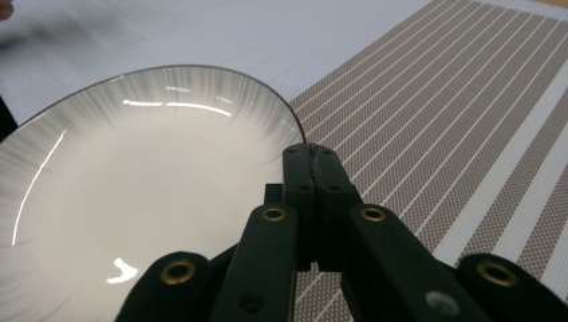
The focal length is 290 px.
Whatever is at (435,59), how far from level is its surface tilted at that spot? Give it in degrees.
1

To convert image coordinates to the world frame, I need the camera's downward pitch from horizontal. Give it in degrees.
51

